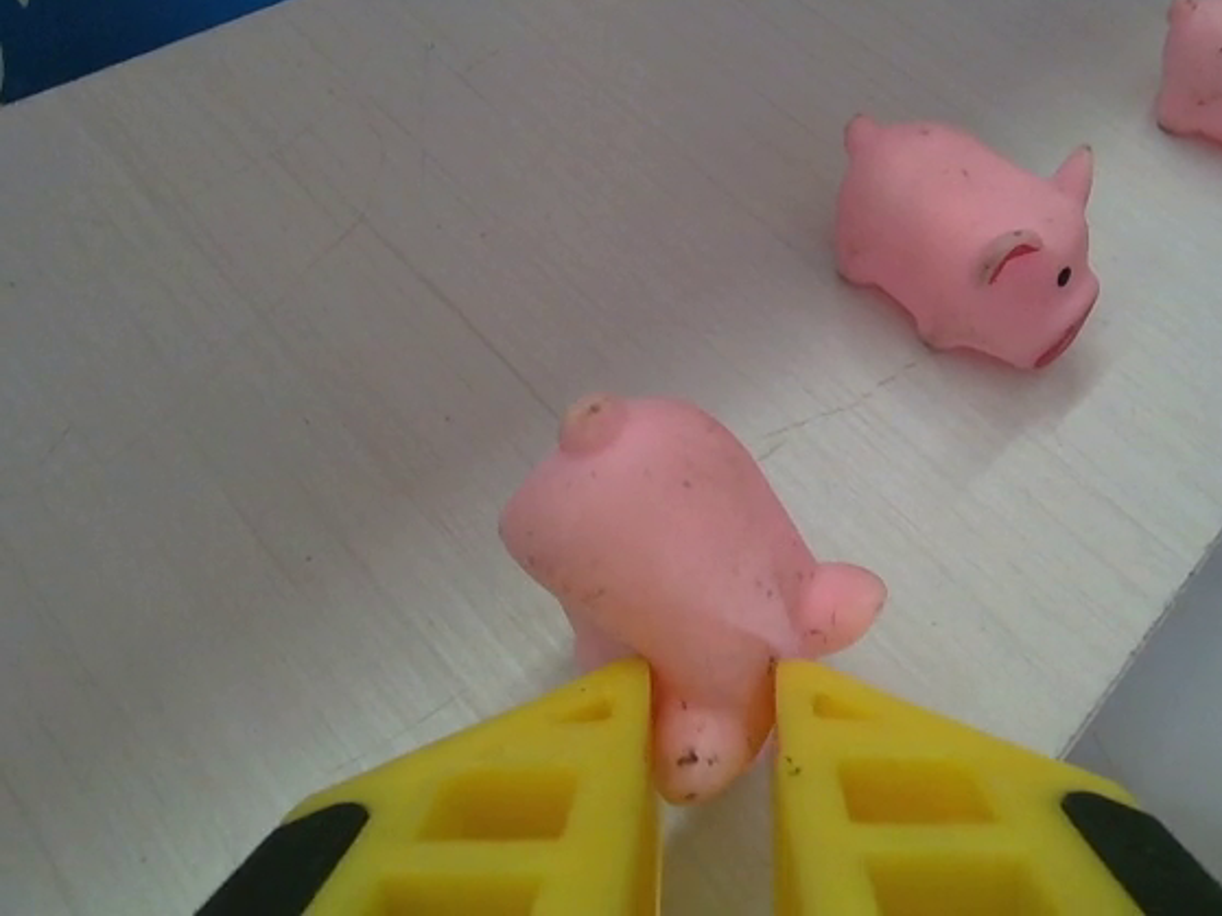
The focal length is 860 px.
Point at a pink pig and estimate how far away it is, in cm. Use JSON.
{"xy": [652, 527], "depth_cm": 8.5}
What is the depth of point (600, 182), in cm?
16.1
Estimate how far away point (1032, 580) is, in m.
0.129
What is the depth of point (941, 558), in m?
0.129
